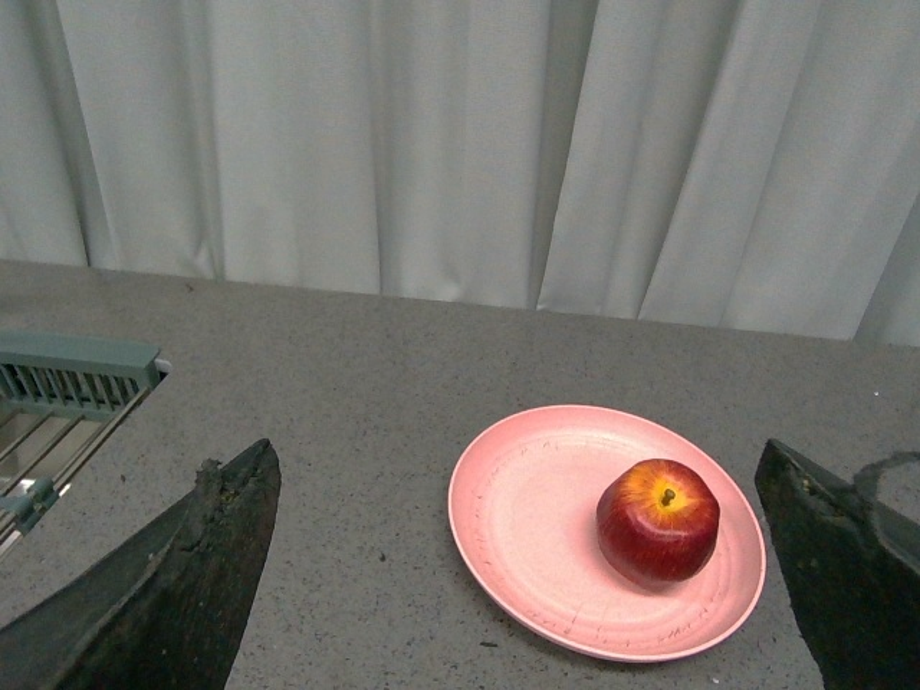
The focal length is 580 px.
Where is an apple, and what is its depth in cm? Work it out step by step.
Position in the image: (657, 522)
Opposite edges: (615, 568), (703, 480)
Span in the image = √((703 - 615)² + (568 - 480)²) = 124 px
Real span ≈ 8.3 cm
Depth = focal length · real span / span in the image = 580 · 8.3 / 124 = 38.8 cm
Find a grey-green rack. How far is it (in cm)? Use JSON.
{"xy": [71, 374], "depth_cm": 61.7}
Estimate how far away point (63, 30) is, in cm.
60.0
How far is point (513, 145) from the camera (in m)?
0.622
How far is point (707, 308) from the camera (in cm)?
70.3
